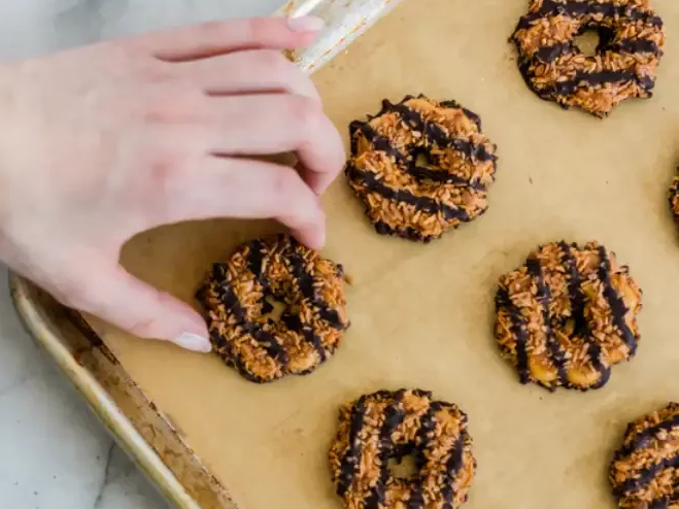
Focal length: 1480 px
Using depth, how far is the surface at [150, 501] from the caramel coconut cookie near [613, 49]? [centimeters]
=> Roughly 25.7 cm
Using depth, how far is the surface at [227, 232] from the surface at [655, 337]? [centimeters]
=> Roughly 17.4 cm
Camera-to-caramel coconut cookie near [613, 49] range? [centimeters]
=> Roughly 59.0 cm
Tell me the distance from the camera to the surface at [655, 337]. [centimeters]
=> Roughly 58.3 cm
